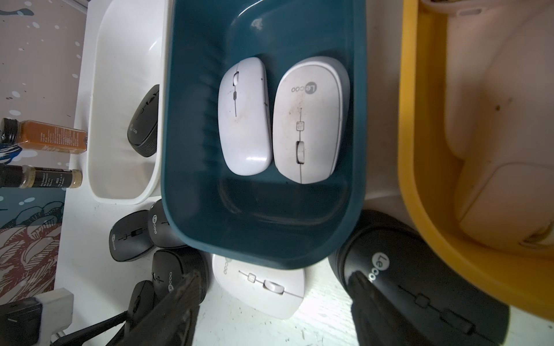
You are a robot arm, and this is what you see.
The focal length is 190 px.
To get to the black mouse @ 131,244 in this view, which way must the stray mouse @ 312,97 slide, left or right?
left
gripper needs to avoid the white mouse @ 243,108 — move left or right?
right
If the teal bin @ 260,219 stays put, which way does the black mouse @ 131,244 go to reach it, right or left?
right
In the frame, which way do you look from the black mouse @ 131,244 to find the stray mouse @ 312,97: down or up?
up
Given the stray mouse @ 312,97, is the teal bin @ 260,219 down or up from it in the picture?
down
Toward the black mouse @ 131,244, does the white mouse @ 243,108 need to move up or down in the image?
down
